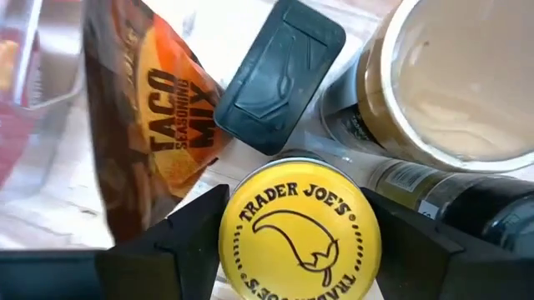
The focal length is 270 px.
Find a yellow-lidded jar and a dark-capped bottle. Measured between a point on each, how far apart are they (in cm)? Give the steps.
Yellow-lidded jar: pixel (301, 236), depth ~ 7.4 cm
Dark-capped bottle: pixel (480, 202), depth ~ 9.1 cm
Offset in the image plane ~ 6.3 cm
Depth offset = 9.1 - 7.4 = 1.7 cm
Straight-line distance = sqrt(offset in the image plane**2 + depth offset**2) = sqrt(6.3**2 + 1.7**2) = 6.5 cm
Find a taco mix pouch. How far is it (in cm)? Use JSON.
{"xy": [158, 125], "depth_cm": 10.8}
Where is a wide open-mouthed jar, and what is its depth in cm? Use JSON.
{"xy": [459, 83], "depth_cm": 7.4}
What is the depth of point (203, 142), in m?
0.142
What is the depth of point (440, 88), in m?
0.074
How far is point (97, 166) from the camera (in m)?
0.066
